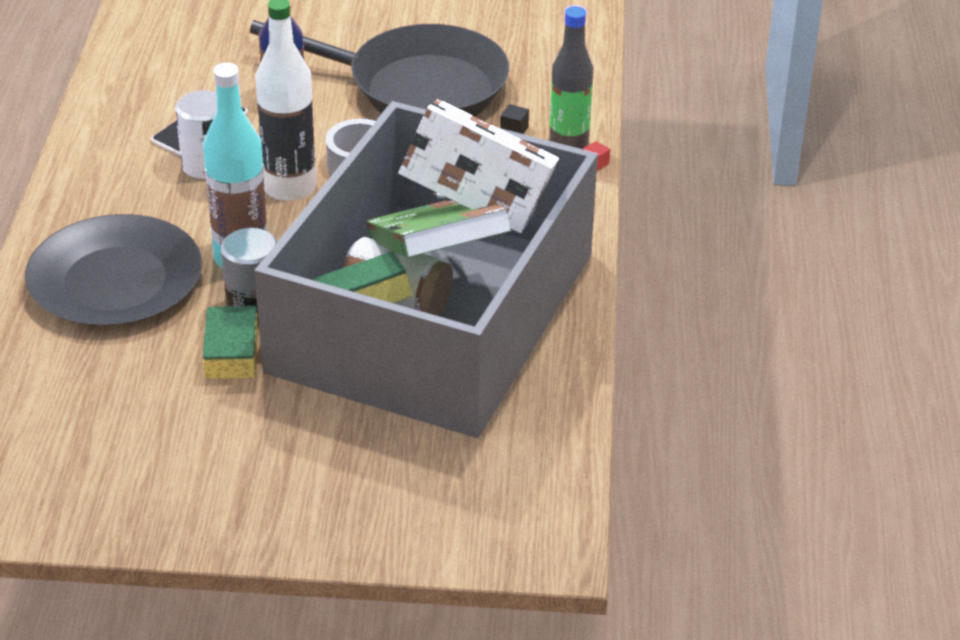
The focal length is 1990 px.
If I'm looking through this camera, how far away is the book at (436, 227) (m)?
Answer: 2.48 meters.
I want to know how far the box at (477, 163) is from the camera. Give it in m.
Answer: 2.54 meters.
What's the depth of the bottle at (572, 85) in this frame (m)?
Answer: 2.83 meters.
